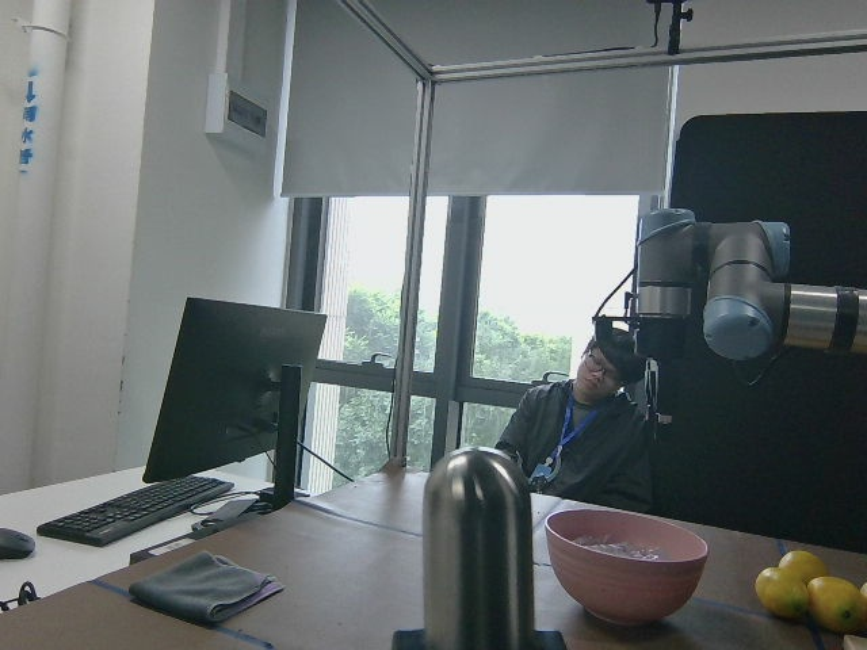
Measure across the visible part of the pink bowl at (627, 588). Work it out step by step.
Physical span: about 16.9 cm
Edge pixels: (549, 555), (697, 581)
Span in pixels = sqrt((697 - 549)^2 + (581 - 555)^2) = 150 px
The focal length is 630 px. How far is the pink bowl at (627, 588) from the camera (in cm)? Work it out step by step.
Distance from the camera = focal length * physical span / span in pixels = 630 * 16.9 / 150 = 71.0 cm
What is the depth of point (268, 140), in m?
2.915
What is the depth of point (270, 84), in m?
2.888
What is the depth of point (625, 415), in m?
2.178
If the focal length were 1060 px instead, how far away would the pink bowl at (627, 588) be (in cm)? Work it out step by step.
Distance from the camera = focal length * physical span / span in pixels = 1060 * 16.9 / 150 = 119.4 cm
